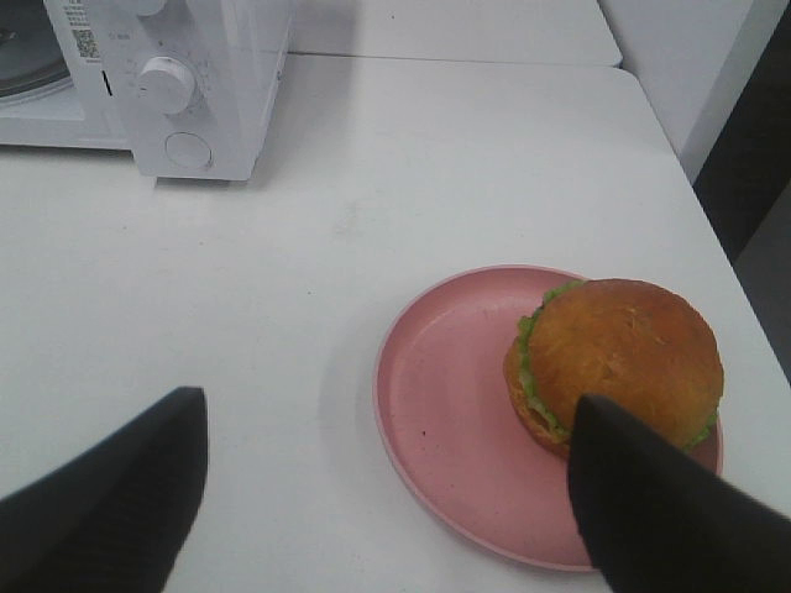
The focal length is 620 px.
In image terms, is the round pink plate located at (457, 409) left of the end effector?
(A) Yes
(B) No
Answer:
(B)
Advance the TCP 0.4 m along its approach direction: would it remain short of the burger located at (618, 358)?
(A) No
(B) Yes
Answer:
(A)
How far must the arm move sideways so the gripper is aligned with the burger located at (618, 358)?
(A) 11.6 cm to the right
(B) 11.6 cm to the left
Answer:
(A)
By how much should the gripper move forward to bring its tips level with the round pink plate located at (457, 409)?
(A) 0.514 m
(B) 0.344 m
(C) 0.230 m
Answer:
(C)
